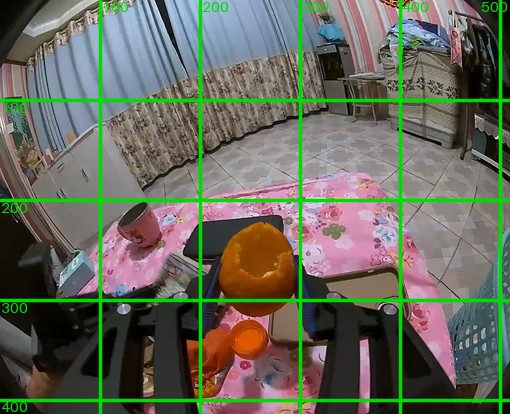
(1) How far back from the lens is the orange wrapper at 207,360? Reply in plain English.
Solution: 14.4 cm or so.
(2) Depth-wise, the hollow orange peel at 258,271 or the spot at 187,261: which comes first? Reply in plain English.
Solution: The hollow orange peel at 258,271 is the nearer one.
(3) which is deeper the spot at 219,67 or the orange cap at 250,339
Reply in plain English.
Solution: It would be the spot at 219,67.
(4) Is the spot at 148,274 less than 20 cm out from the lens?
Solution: No.
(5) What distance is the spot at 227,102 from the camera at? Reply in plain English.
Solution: It's about 207.4 cm away.
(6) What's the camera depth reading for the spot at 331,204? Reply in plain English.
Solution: Maybe 29.5 cm.
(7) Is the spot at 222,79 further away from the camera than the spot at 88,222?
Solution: Yes.
